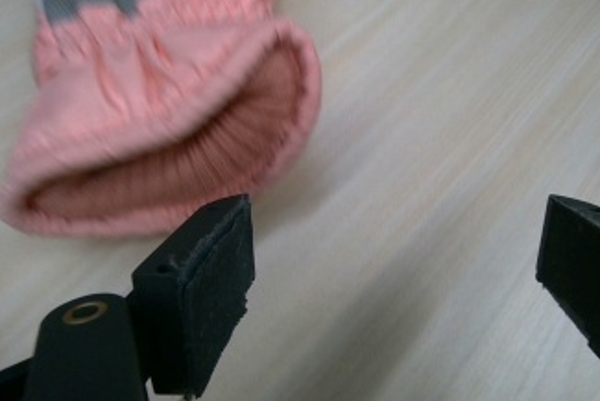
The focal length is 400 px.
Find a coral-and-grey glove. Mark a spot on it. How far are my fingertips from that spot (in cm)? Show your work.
Where the fingertips would meet: pixel (396, 220), depth: about 11.4 cm
Coral-and-grey glove: pixel (172, 113), depth: about 10.3 cm
Ahead = object depth - fingertip depth = 10.3 - 11.4 = -1.1 cm
Right of the fingertips: about -5.8 cm
Down from the fingertips: about -2.8 cm
Straight-line distance = sqrt(ahead^2 + right^2 + down^2) = sqrt((-1.1)^2 + (-5.8)^2 + (-2.8)^2) = 6.5 cm
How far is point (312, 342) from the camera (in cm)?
13.4
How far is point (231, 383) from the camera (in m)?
0.127
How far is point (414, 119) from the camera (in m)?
0.172
